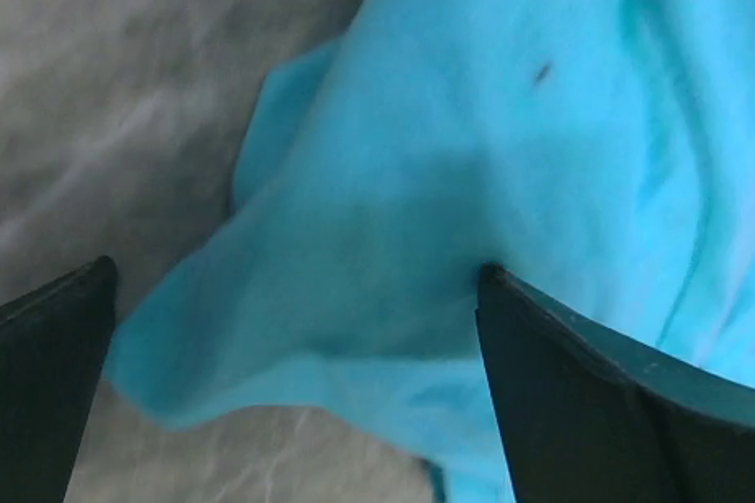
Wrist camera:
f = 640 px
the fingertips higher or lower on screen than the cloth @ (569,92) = lower
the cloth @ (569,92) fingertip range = 77mm
